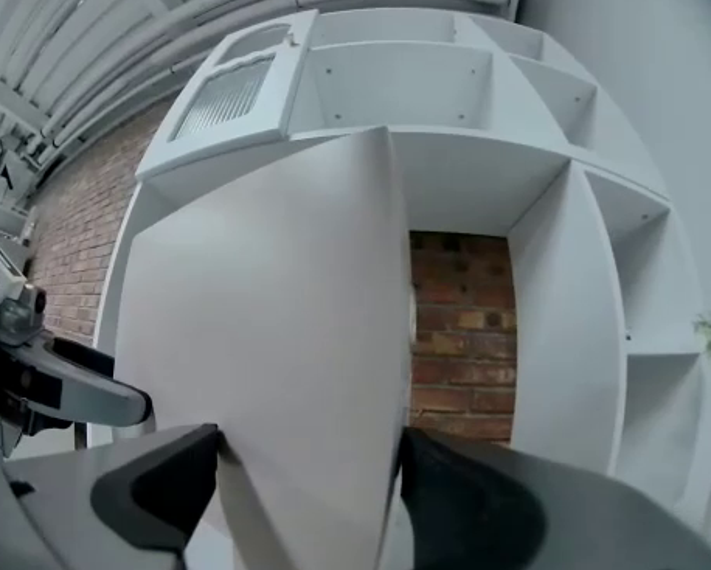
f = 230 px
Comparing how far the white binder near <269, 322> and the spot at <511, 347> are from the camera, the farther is the spot at <511, 347>.
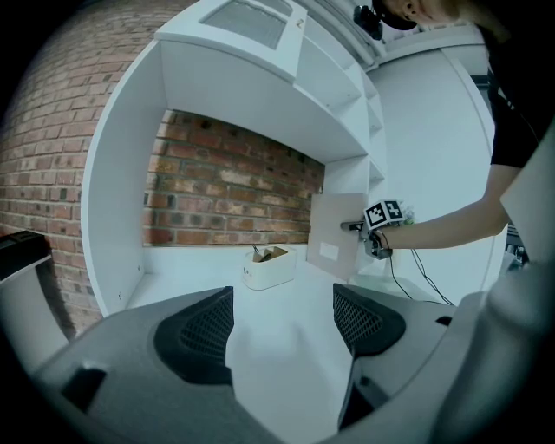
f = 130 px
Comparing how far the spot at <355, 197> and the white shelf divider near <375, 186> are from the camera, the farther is the white shelf divider near <375, 186>.
